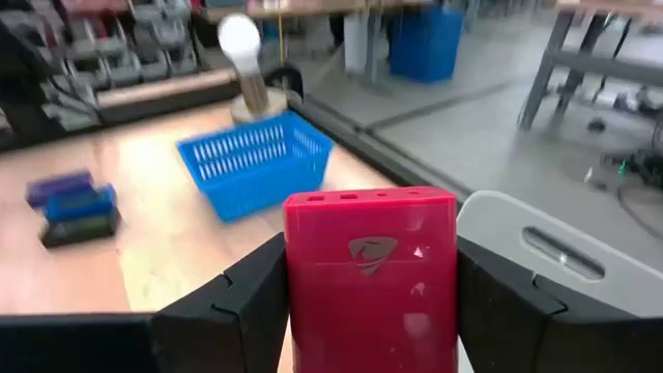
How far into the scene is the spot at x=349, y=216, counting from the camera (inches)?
3.2 in.
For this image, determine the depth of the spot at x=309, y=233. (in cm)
Close to 8.3 cm.
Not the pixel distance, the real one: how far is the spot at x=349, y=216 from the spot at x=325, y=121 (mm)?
Close to 451 mm.
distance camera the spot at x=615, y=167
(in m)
The depth is 1.924 m.
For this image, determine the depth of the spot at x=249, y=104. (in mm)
It's roughly 532 mm from the lens.
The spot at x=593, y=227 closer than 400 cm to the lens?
yes
